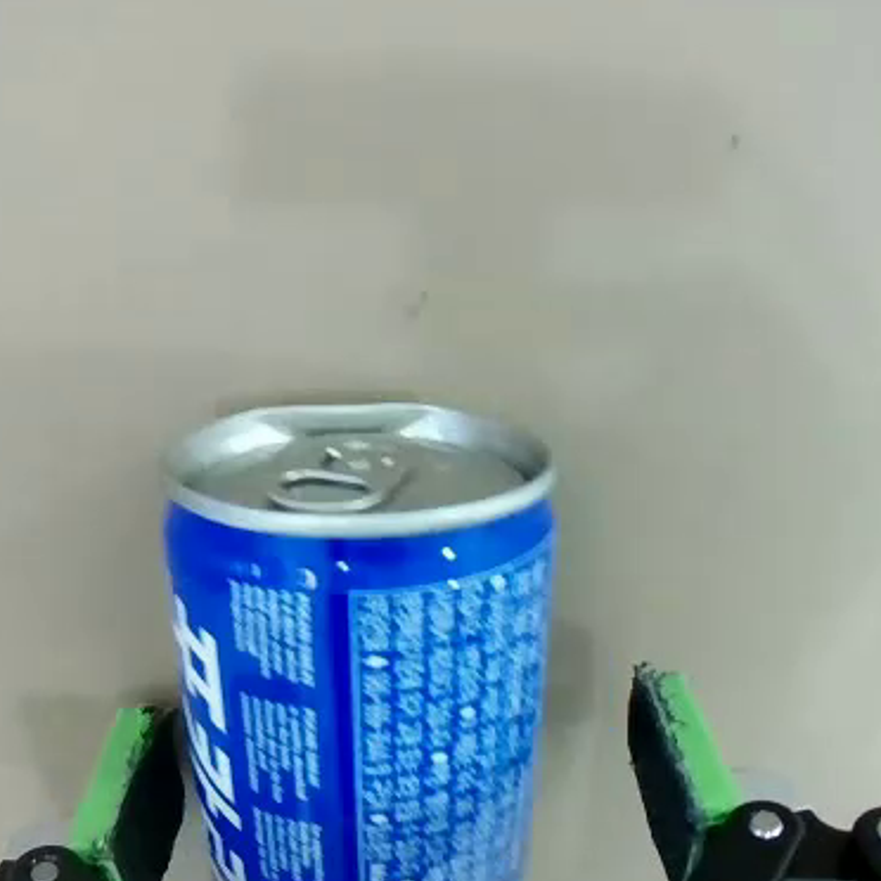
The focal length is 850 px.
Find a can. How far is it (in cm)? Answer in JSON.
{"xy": [358, 550], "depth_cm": 9.1}
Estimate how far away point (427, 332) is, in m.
0.14
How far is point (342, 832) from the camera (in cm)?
10.1
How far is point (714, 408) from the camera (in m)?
0.15
